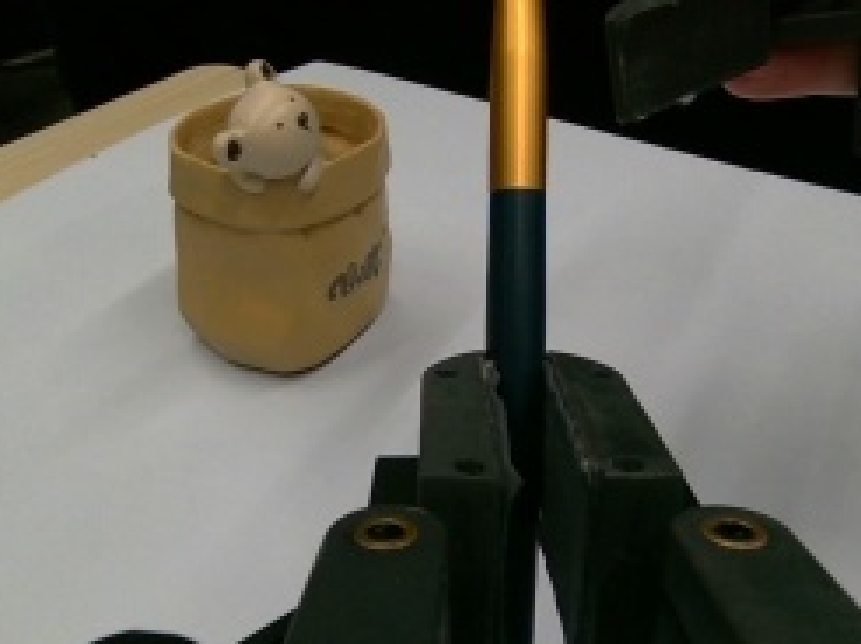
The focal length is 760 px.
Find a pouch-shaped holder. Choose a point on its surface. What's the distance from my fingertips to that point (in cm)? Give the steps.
Where the fingertips would meet: pixel (533, 434), depth ≈ 11.2 cm
Pouch-shaped holder: pixel (281, 250), depth ≈ 24.8 cm
Ahead = object depth − fingertip depth = 24.8 − 11.2 = 13.6 cm
Right of the fingertips ≈ -7.0 cm
Down from the fingertips ≈ -5.8 cm
Distance = √(ahead² + right² + down²) = √(13.6² + (-7.0)² + (-5.8)²) = 16.4 cm
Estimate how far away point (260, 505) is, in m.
0.24
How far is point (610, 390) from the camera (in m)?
0.10
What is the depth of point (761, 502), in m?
0.25
